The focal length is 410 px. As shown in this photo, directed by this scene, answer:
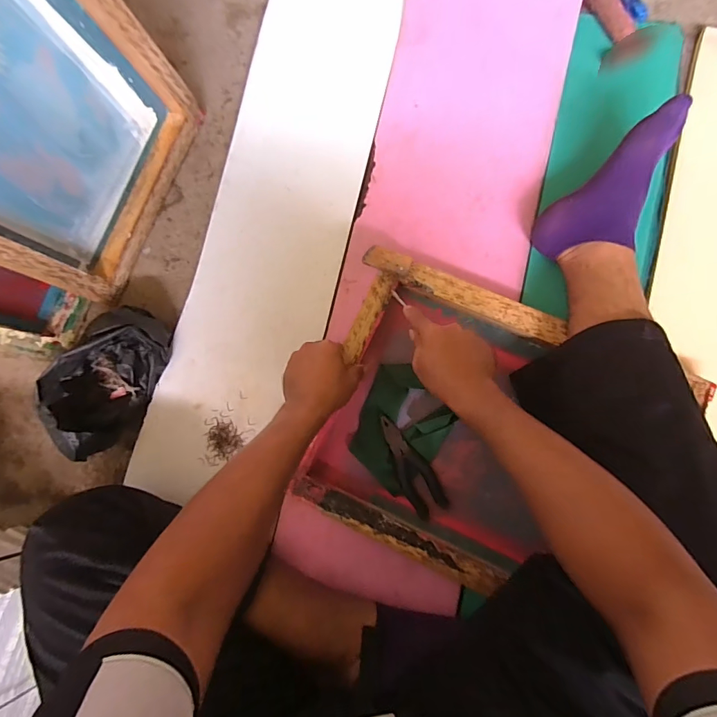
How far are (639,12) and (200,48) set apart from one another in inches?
27.83

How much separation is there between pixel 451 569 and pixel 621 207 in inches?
20.16

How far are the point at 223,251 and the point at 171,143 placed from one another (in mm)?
198

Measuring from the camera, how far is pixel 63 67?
51.4 centimetres

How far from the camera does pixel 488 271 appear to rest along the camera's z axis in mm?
621

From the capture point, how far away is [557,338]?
55.7 cm

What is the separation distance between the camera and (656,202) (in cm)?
60.1

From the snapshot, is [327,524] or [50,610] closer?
[50,610]

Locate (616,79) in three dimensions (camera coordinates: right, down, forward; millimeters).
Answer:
(393, -424, 626)

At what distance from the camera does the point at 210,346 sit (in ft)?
2.115

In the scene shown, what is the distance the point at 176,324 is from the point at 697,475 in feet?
2.262

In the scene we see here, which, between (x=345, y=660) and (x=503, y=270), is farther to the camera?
(x=503, y=270)

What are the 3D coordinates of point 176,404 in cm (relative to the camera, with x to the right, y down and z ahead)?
(-27.7, 7.0, 62.8)

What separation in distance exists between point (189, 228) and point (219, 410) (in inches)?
12.21

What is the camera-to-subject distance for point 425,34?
665 mm

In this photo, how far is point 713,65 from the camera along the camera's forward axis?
0.632 metres

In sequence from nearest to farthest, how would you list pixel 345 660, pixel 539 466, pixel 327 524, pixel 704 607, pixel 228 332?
pixel 704 607
pixel 539 466
pixel 345 660
pixel 327 524
pixel 228 332

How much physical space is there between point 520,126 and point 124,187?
621 millimetres

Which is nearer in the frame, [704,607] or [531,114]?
[704,607]

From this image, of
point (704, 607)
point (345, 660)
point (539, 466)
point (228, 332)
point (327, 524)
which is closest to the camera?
point (704, 607)

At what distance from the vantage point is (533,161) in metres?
0.621

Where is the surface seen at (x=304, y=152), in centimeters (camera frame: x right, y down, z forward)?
(-8.6, -32.9, 65.8)

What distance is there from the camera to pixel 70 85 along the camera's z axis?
52.9 centimetres
